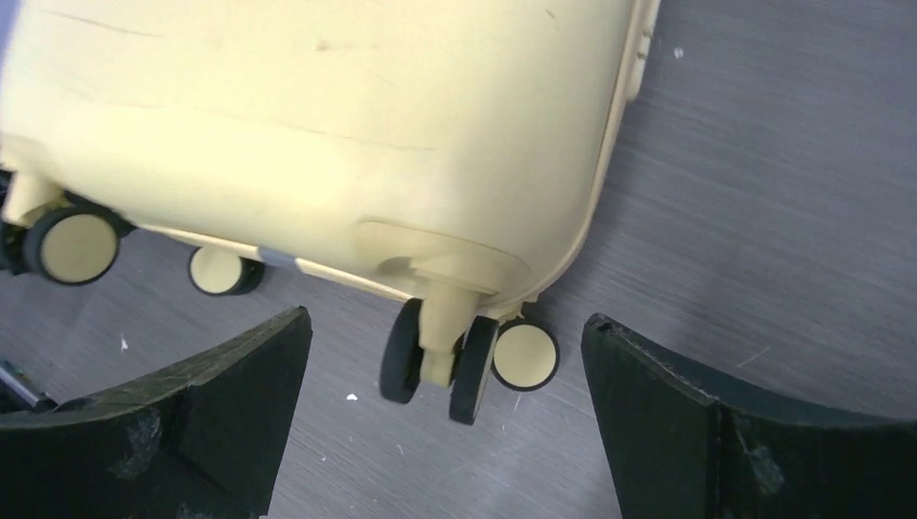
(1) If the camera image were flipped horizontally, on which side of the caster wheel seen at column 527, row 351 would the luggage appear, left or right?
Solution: Right.
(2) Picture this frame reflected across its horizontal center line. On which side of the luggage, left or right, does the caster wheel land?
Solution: Right.
